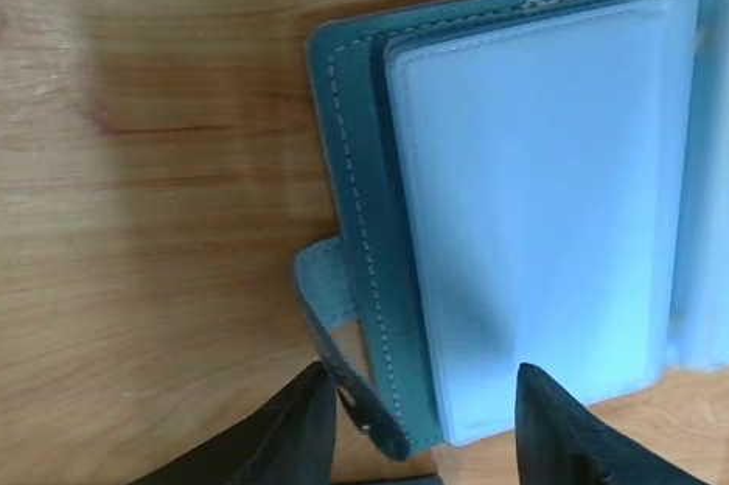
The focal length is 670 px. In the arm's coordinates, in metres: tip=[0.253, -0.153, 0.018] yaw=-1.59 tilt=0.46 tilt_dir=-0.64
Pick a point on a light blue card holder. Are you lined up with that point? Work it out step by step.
Light blue card holder: at (639, 145)
Going straight down, the gripper lands at: (421, 368)
Offset right in the image: about 0.044 m
Offset up in the image: about 0.049 m
Image right, in the arm's axes = (cos(yaw), sin(yaw)) = (cos(-1.59), sin(-1.59)) = (-0.019, -1.000)
Image up, in the arm's axes = (-sin(yaw), cos(yaw)) = (1.000, -0.019)
Move = offset right * image right + offset up * image up = 0.044 * (-0.019, -1.000) + 0.049 * (1.000, -0.019) = (0.048, -0.045) m
New position = tip + move = (0.253, -0.153) + (0.048, -0.045) = (0.301, -0.198) m
Length of the move = sqrt(0.048^2 + (-0.045)^2) = 0.066 m
Lined up (within 0.02 m)? 0.066 >= 0.02, so no
